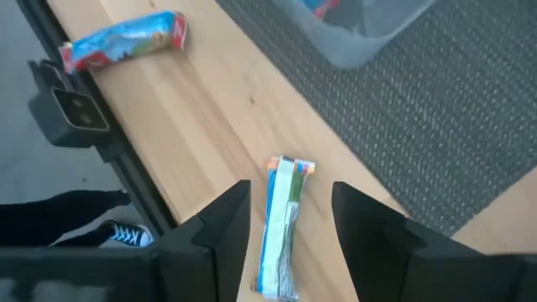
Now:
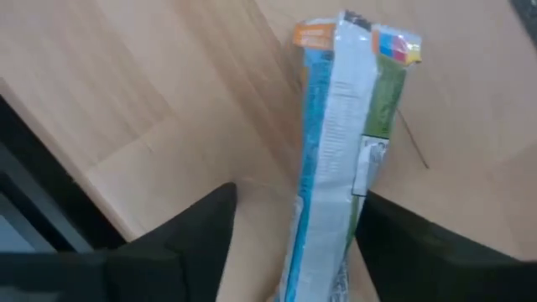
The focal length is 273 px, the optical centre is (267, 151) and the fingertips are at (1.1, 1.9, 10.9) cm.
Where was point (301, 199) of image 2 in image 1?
[265, 226]
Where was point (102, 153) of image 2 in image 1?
[191, 207]
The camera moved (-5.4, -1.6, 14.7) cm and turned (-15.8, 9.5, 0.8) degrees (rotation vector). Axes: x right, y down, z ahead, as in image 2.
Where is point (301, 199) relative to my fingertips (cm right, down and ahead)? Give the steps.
Match in image 1: (265, 226)
Lens distortion: small
With the camera's turn undone = (265, 226) rotated by (15.8, -9.5, -0.8) degrees = (220, 150)
Parallax in x = 220 - 301 = -81 px
Pixels from centre = 220 - 267 = -47 px
Depth = (focal length × move right - pixels from centre × move ahead) / parallax = (273 × (-5.4) - (-47) × 14.7) / (-81) = (-1474.2 - (-690.9)) / (-81) = -783.3 / (-81) = 9.7 cm
Right of the camera = (x - centre x) × depth / focal length = (301 - 267) × 9.7 / 273 = 1.2 cm
Down from the camera = (y - centre y) × depth / focal length = (199 - 151) × 9.7 / 273 = 1.7 cm
Offset = (right, down, depth) - fingertips = (1.2, 1.7, 9.7) - (1.1, 1.9, 10.9) = (0.1, -0.2, -1.2) cm
Between the fingers? yes
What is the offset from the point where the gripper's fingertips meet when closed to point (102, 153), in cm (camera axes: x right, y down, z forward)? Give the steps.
Match in image 1: (191, 207)
Lens distortion: small
With the camera's turn undone = (191, 207) rotated by (15.8, -9.5, -0.8) degrees = (141, 133)
Parallax in x = 141 - 102 = 39 px
Pixels from centre = 141 - 267 = -126 px
Depth = (focal length × move right - pixels from centre × move ahead) / parallax = (273 × (-5.4) - (-126) × 14.7) / 39 = (-1474.2 - (-1852.2)) / 39 = 378 / 39 = 9.7 cm
Right of the camera = (x - centre x) × depth / focal length = (102 - 267) × 9.7 / 273 = -5.9 cm
Down from the camera = (y - centre y) × depth / focal length = (153 - 151) × 9.7 / 273 = 0.1 cm
Offset = (right, down, depth) - fingertips = (-5.9, 0.1, 9.7) - (1.1, 1.9, 10.9) = (-7.0, -1.8, -1.2) cm
Between the fingers? no
